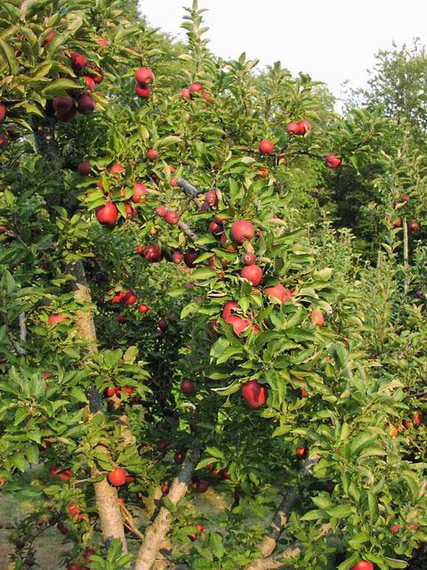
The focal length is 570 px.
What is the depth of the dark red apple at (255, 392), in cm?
205.5
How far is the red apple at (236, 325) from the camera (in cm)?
200.0
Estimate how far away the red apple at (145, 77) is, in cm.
343.0
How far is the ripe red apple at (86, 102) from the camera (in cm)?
261.7
